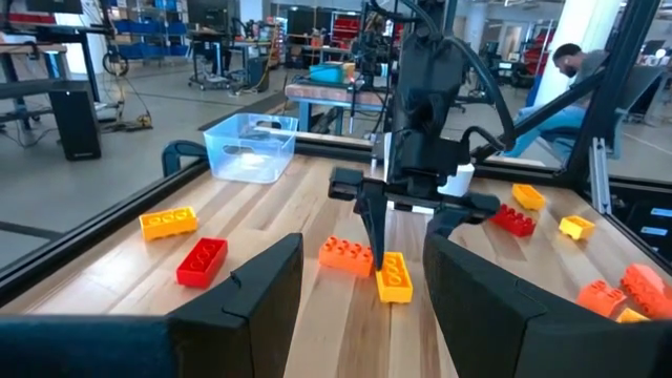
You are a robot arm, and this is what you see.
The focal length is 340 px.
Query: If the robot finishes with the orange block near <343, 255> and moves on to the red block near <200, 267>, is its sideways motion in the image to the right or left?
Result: Left.
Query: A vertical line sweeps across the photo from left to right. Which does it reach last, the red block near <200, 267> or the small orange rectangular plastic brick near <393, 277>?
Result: The small orange rectangular plastic brick.
